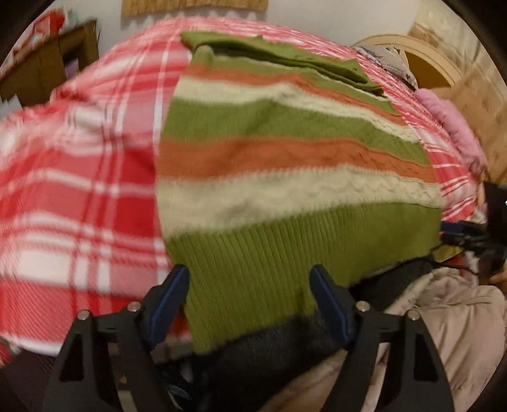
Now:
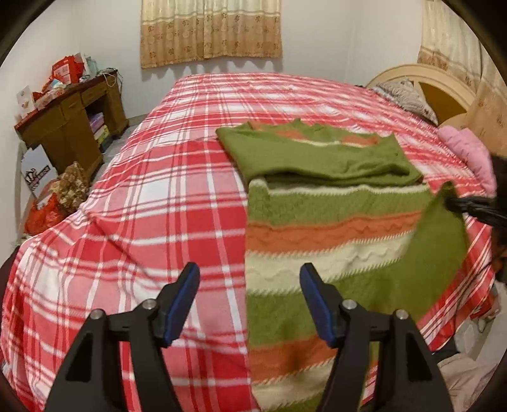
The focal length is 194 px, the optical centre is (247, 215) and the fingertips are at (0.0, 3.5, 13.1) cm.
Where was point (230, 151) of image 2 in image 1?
[188, 41]
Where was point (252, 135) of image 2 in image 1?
[209, 33]
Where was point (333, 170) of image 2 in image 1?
[280, 52]
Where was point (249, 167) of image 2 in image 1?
[199, 41]
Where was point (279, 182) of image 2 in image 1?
[225, 52]
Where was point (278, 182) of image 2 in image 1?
[224, 52]
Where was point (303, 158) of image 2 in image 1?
[253, 42]
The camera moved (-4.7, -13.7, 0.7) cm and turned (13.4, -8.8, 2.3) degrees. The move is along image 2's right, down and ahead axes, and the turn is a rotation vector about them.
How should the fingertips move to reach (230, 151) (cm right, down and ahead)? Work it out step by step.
Same point in image 1: (188, 41)
Lens distortion: too large to triangulate
Depth: about 28.1 cm
Right of the camera: about -2.6 cm
Down from the camera: about -9.8 cm
Offset = (right, down, depth) - fingertips = (-2.6, -9.8, 28.1) - (0.0, 3.5, 13.1) = (-2.6, -13.3, 15.0) cm
If I closed now, would that point be between the fingertips? no
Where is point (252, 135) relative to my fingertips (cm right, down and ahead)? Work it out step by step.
Same point in image 1: (209, 33)
Lens distortion: too large to triangulate
Depth: about 30.9 cm
Right of the camera: about 0.8 cm
Down from the camera: about -13.7 cm
Offset = (right, down, depth) - fingertips = (0.8, -13.7, 30.9) - (0.0, 3.5, 13.1) = (0.8, -17.2, 17.8) cm
If I closed now, would that point be between the fingertips? no
